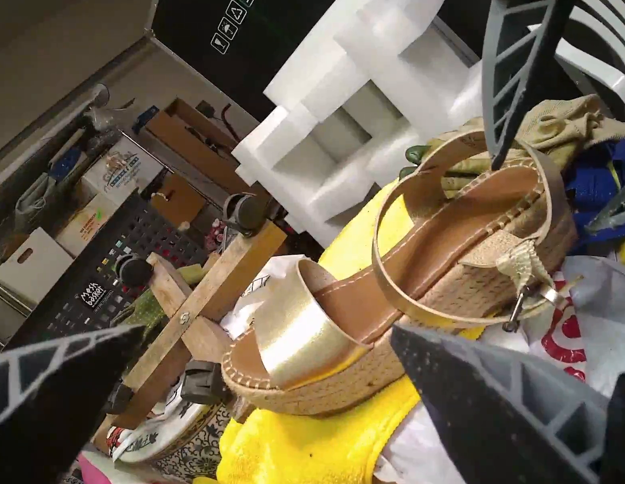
| distant one of the spot at 103,464, the spot at 272,349 | The spot at 103,464. |
| the spot at 536,341 depth value | 22.2 cm. |
| the spot at 283,341 distance to camera | 24.1 cm. |
| farther from lens, the spot at 490,85 or the spot at 70,360 | The spot at 490,85. |
| straight-line distance the spot at 70,360 to the spot at 468,66 | 117.4 cm. |
